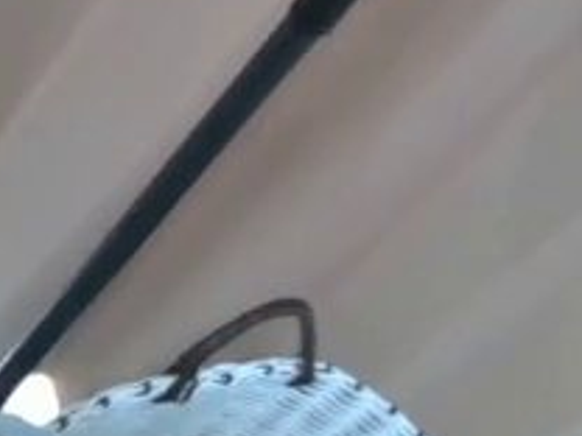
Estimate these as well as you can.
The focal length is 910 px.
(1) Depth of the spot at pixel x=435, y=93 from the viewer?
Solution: 83.0 centimeters
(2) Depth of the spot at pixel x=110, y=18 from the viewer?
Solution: 77.9 centimeters
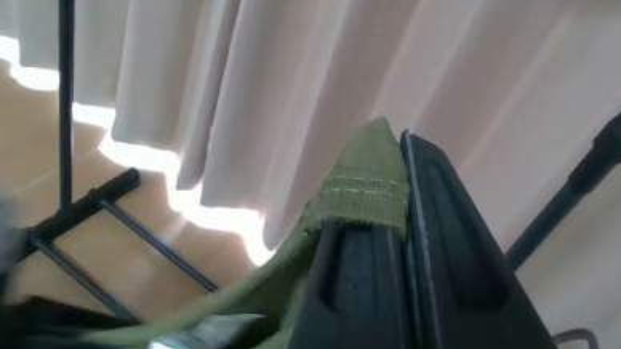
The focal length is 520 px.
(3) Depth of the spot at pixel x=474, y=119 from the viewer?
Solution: 78.7 centimeters
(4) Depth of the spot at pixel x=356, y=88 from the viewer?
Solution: 84.4 centimeters
